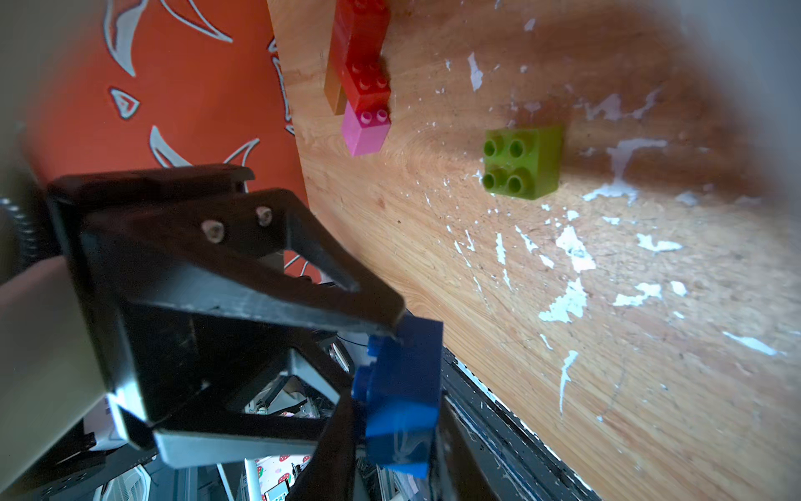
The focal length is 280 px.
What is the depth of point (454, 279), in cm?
24.7
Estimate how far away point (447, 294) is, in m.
0.261
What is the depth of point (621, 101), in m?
0.115
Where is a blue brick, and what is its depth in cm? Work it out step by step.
Pixel: (408, 369)
Opposite edges: (353, 386), (440, 399)
Size in the image = √((440 - 353)² + (399 - 386)²) = 88 px
Real size ≈ 2.7 cm
Depth = focal length · real size / size in the image = 280 · 2.7 / 88 = 8.6 cm
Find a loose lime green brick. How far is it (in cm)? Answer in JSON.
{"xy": [522, 163], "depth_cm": 13.8}
